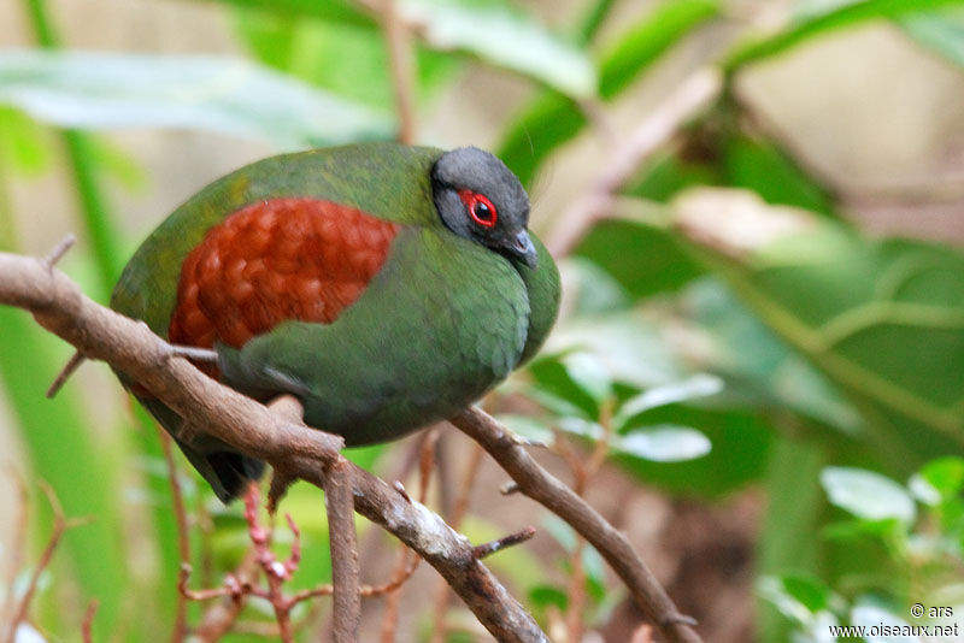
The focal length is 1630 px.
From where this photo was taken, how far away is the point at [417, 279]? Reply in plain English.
From the viewpoint of this photo, the point at [417, 279] is 0.516 m away.
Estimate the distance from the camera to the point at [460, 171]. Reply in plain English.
Looking through the camera, the point at [460, 171] is about 0.525 m away.
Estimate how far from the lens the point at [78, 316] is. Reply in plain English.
The estimated depth of the point at [78, 316] from the camera is 0.451 m.
